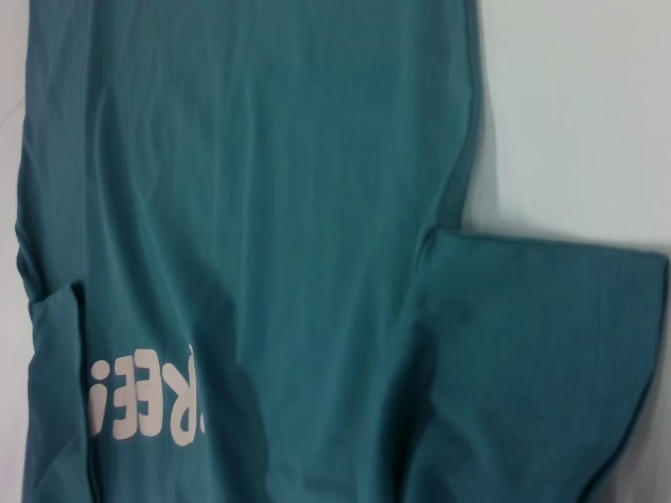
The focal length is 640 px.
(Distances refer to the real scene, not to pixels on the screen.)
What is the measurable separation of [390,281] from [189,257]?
6.48 inches

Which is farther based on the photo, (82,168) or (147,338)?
(82,168)

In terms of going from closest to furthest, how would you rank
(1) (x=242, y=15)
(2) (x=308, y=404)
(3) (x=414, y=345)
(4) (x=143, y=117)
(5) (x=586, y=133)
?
(5) (x=586, y=133), (3) (x=414, y=345), (2) (x=308, y=404), (1) (x=242, y=15), (4) (x=143, y=117)

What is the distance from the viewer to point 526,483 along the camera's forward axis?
21.7cm

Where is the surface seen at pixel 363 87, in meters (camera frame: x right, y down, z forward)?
(0.013, -0.075, 0.298)

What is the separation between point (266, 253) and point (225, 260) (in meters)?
0.038

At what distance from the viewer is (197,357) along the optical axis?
348 mm

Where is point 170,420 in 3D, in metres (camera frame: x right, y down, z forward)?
(-0.099, 0.101, 0.391)

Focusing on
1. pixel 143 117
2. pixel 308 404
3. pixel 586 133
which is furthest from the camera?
pixel 143 117

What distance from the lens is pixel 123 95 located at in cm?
48.4

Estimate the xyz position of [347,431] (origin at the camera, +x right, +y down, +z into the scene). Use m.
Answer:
(0.005, 0.077, 0.277)

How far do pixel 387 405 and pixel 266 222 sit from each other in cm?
12.8

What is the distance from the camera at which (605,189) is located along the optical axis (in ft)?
0.696

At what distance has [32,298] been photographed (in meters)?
0.552

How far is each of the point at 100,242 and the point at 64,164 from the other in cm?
11.7

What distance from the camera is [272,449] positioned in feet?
1.025

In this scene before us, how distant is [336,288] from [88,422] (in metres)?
0.260

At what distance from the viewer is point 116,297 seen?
0.454 metres

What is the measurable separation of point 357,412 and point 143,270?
21.9 cm

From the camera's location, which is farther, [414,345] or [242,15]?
[242,15]

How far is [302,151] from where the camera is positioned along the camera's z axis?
0.325m

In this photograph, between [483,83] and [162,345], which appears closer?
[483,83]

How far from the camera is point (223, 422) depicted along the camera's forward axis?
332mm
